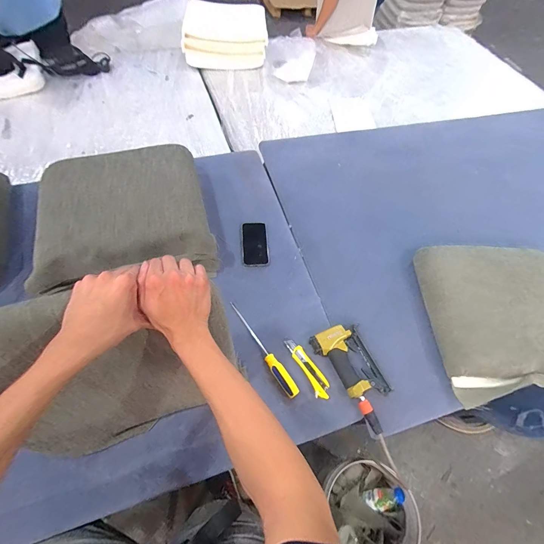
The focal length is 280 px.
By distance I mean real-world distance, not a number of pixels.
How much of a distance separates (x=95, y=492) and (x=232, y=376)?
0.50 m

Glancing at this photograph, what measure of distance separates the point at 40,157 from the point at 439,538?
7.993 feet

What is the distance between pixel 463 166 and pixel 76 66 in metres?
2.17

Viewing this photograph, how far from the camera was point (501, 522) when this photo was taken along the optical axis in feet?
4.17

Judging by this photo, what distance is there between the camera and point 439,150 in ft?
4.03

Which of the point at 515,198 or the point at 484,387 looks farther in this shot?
the point at 515,198

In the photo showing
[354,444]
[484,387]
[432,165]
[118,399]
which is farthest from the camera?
[354,444]

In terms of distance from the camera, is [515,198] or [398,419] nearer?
[398,419]

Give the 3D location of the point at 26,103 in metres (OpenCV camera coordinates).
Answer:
(-1.235, -0.849, 1.434)

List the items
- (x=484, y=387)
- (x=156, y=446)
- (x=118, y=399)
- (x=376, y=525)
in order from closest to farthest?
(x=118, y=399) → (x=156, y=446) → (x=484, y=387) → (x=376, y=525)

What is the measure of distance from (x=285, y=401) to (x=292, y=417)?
40 millimetres

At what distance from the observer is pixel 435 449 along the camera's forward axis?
1.40 metres

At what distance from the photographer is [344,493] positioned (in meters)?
1.07

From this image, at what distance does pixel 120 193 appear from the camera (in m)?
0.82

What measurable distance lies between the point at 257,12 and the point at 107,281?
82.88 inches

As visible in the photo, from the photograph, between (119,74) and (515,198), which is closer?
(515,198)

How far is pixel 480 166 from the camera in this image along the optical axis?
116.1 centimetres

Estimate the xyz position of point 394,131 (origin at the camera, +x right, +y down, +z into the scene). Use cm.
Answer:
(57.3, -65.8, 133.2)

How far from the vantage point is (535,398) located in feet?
2.94

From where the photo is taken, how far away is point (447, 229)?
1003mm

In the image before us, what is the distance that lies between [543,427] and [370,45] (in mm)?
2495

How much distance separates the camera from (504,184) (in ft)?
3.67

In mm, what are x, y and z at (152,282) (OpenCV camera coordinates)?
(-158, 14, 376)
